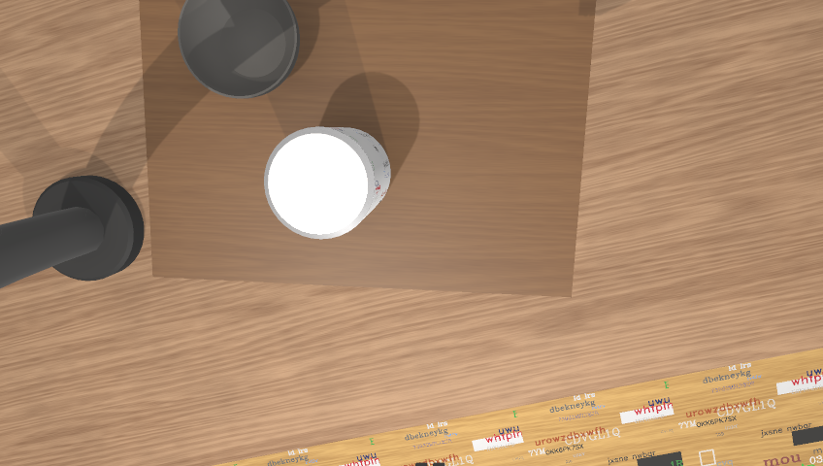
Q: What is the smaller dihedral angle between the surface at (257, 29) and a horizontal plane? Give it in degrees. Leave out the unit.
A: 0
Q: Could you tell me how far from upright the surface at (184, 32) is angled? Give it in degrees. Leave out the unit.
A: 6
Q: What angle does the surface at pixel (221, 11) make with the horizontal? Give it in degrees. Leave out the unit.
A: 45
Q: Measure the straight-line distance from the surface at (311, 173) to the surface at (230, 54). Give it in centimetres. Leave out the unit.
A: 16.1
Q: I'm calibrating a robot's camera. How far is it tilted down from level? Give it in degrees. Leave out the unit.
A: 79
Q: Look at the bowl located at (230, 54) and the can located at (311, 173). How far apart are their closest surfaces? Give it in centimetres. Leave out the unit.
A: 4.5
